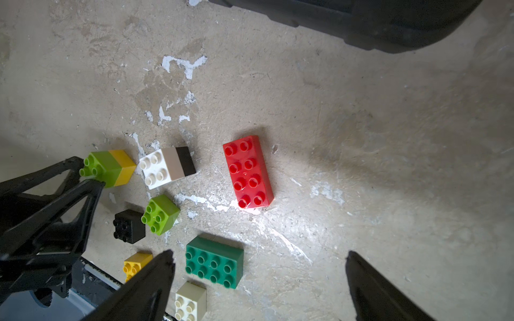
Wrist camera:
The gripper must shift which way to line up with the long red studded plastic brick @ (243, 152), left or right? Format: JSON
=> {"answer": "left"}
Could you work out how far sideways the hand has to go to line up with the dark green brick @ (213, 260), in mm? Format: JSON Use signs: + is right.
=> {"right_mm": -46}
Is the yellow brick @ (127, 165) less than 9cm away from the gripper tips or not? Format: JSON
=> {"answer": false}
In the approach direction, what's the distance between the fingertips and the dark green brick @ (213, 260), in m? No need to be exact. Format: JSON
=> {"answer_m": 0.06}
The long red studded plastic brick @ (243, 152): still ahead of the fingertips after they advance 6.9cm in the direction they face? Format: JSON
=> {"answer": true}
